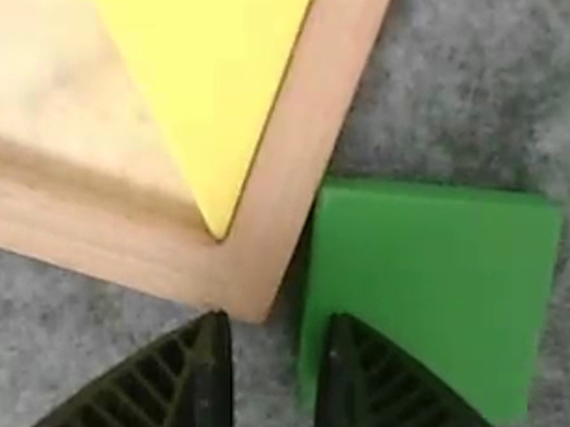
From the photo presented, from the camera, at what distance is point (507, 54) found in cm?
12.5

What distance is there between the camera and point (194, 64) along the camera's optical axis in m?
0.113

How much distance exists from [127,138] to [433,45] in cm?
4.7

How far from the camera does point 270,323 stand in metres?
0.132

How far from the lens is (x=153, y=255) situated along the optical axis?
0.391 feet

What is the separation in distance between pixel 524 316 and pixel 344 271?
0.028 m

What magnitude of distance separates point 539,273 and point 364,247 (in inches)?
1.03

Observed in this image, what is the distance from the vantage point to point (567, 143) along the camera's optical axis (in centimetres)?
12.7

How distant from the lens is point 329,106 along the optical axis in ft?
0.379

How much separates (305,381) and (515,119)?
5.1 centimetres

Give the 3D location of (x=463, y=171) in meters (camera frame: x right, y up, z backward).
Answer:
(0.027, 0.006, -0.128)

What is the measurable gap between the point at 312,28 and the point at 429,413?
5.3 cm

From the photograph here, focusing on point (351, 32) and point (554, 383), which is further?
point (554, 383)

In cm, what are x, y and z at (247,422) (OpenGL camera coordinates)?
(-0.6, -3.4, -13.5)

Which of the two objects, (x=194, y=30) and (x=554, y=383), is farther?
(x=554, y=383)

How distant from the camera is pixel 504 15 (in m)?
0.124

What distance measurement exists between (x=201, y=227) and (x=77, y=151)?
2.0cm

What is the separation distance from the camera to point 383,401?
0.350ft

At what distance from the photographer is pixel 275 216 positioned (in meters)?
0.119

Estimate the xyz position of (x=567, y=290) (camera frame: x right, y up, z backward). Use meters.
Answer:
(0.045, -0.012, -0.133)
